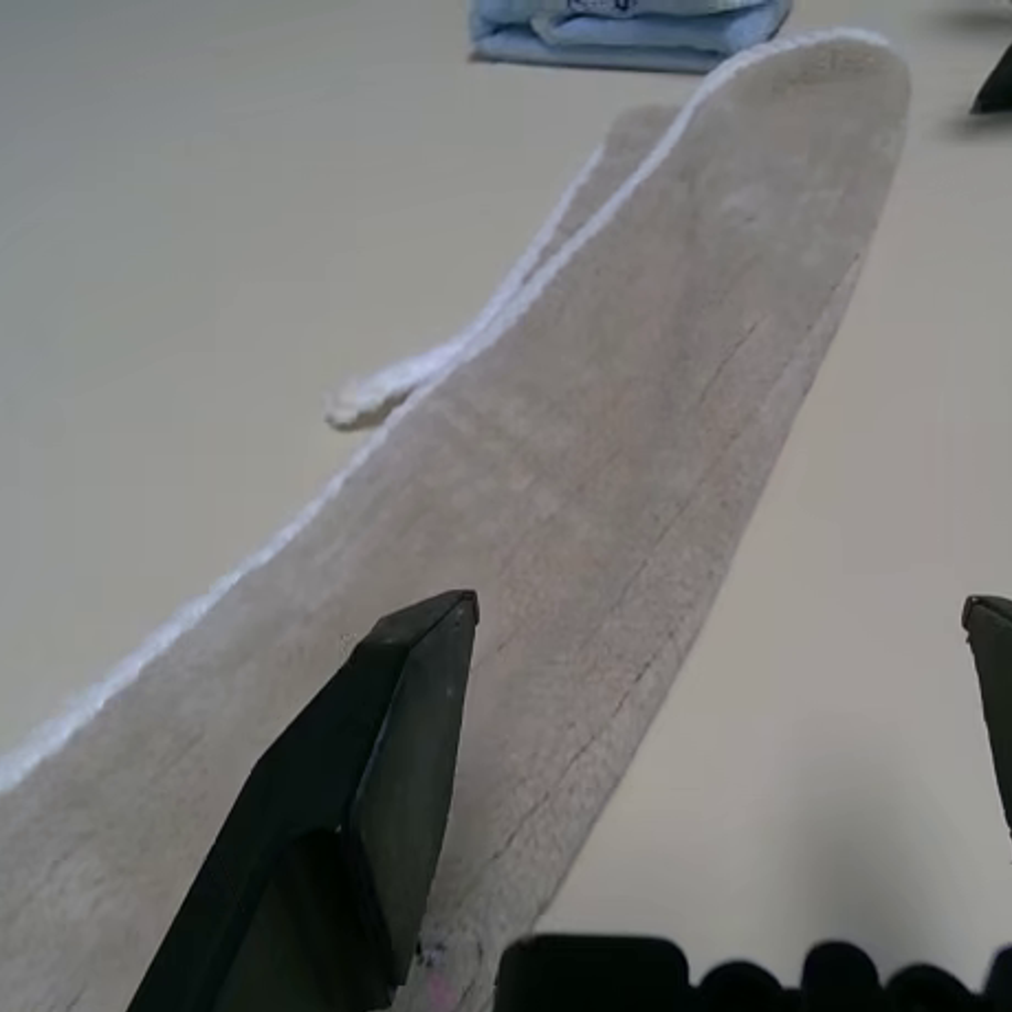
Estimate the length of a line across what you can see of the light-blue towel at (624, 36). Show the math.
Real span ≈ 16.0 cm
Endpoints: (474, 36), (771, 36)
Apparent span = 771 - 474 = 297 px
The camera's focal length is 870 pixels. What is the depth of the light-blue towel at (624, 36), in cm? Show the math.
Distance from the camera = focal length × real span / apparent span = 870 × 16.0 / 297 = 46.9 cm
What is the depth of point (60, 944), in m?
0.18
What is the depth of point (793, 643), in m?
0.22
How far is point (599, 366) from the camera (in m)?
0.29
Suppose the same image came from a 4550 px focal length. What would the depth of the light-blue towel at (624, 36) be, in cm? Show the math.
Distance from the camera = focal length × real span / apparent span = 4550 × 16.0 / 297 = 245.1 cm
